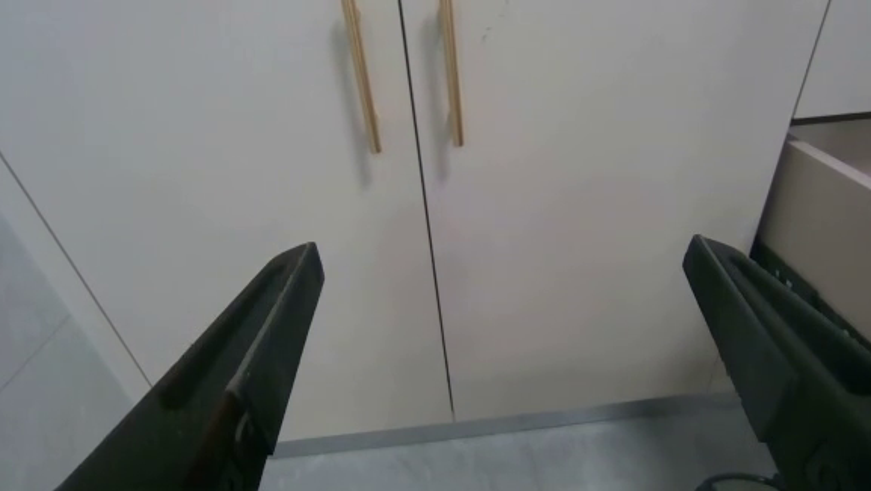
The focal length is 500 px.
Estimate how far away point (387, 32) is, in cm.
45.9
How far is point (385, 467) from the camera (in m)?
0.853
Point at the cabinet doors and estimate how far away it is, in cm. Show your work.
Pixel: (592, 195)
Edges: (429, 209), (760, 209)
Apparent span = 760 − 429 = 331 px
Actual span ≈ 41.0 cm
Distance = focal length × actual span ÷ apparent span = 500 × 41.0 ÷ 331 = 61.9 cm
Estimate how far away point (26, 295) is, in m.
0.551
